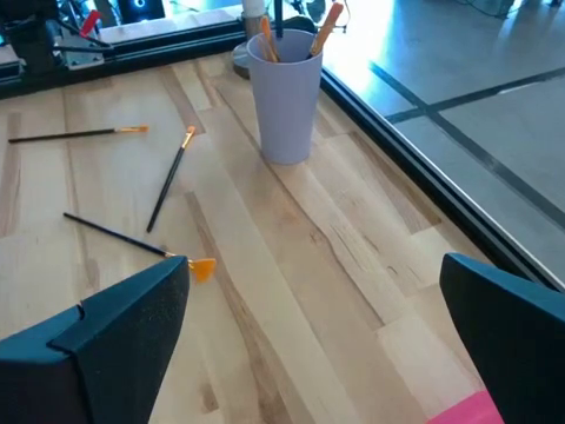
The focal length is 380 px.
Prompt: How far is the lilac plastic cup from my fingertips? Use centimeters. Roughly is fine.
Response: 29

